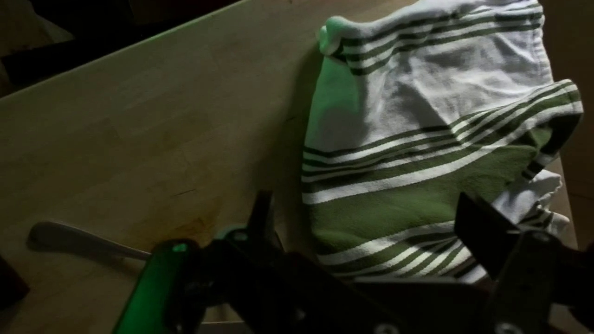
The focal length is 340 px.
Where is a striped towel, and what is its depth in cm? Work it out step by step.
Pixel: (444, 115)
Opposite edges: (307, 133), (563, 142)
Span in pixels = sqrt((563 - 307)^2 + (142 - 133)^2) = 256 px
Real span ≈ 27.2 cm
Distance from the camera = focal length * real span / span in pixels = 340 * 27.2 / 256 = 36.1 cm
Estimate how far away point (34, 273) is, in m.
0.30
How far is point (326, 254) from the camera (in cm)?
34.2
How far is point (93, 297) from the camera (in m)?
0.31
